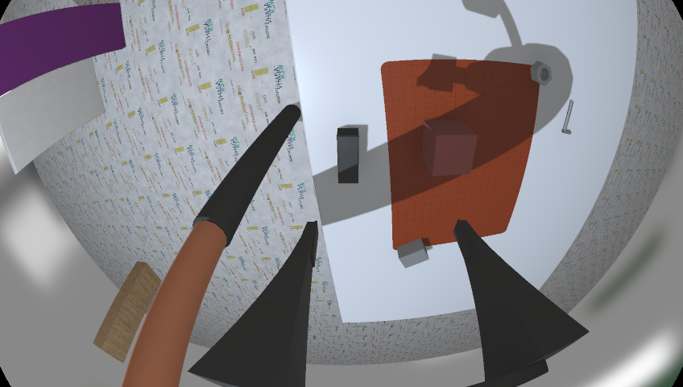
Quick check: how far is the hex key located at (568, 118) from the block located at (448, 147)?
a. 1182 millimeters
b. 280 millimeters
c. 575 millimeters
b.
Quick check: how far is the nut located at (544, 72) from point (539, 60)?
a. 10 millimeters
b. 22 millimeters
b.
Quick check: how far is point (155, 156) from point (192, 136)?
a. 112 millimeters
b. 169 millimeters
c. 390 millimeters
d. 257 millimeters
c.
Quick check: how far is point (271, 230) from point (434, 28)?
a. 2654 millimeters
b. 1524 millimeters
b.
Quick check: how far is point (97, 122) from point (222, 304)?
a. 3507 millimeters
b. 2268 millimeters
b.
